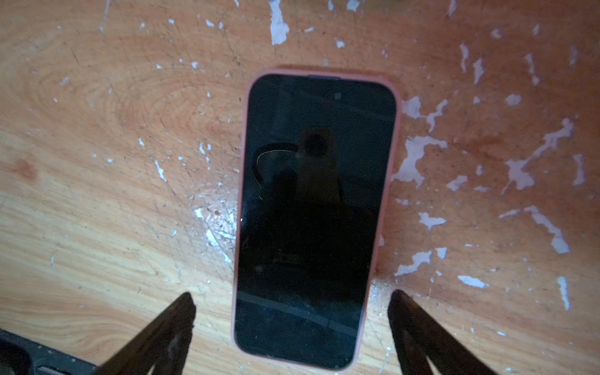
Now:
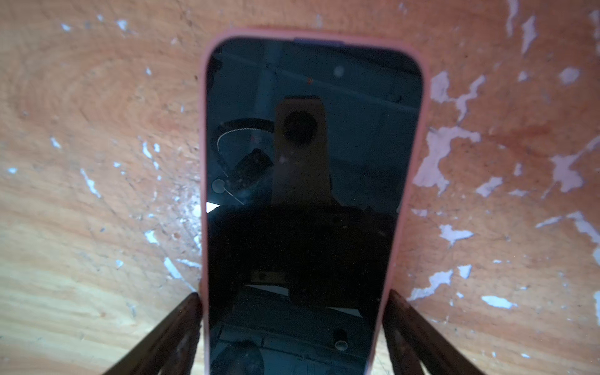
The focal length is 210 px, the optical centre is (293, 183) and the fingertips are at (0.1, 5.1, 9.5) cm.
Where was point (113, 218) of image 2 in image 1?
[173, 197]
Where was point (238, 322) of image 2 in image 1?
[260, 289]
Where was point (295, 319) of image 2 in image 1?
[303, 282]
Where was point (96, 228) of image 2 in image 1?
[160, 205]
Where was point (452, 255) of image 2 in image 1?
[430, 238]
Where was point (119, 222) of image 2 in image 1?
[177, 201]
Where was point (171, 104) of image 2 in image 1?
[221, 117]
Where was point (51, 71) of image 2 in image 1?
[145, 94]
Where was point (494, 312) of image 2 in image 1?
[469, 291]
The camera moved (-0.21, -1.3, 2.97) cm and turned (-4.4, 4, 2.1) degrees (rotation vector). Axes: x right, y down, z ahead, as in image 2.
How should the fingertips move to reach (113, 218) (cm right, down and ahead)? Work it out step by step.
Match in image 1: (173, 197)
Lens distortion: small
With the camera's turn undone = (173, 197) rotated by (4.4, -4, -2.1) degrees = (153, 186)
Shift in x = 153 - 113 = 40 px
Pixels from centre = 153 - 293 = -140 px
Depth = (focal length · move right - pixels from centre · move ahead) / shift = (210 · (-0.21) - (-140) · 2.97) / 40 = (-44.1 - (-415.8)) / 40 = 371.7 / 40 = 9.3 cm
Right of the camera = (x - centre x) · depth / focal length = (113 - 293) · 9.3 / 210 = -8.0 cm
Down from the camera = (y - centre y) · depth / focal length = (218 - 183) · 9.3 / 210 = 1.6 cm
From the fingertips = (right, down, depth) - fingertips = (-8.0, 1.6, 9.3) - (0.1, 5.1, 9.5) = (-8.1, -3.5, -0.2) cm
Between the fingers? no
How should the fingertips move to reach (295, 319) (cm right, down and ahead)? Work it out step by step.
Match in image 1: (303, 282)
Lens distortion: small
With the camera's turn undone = (303, 282) rotated by (4.4, -4, -2.1) degrees = (291, 263)
Shift in y = 263 - 319 = -56 px
Pixels from centre = 263 - 183 = 80 px
Depth = (focal length · move down - pixels from centre · move ahead) / shift = (210 · (-1.3) - 80 · 2.97) / (-56) = (-273 - 237.6) / (-56) = -510.6 / (-56) = 9.1 cm
Right of the camera ≈ 0.1 cm
Down from the camera ≈ 5.5 cm
From the fingertips = (right, down, depth) - fingertips = (0.1, 5.5, 9.1) - (0.1, 5.1, 9.5) = (0.0, 0.4, -0.4) cm
Between the fingers? yes
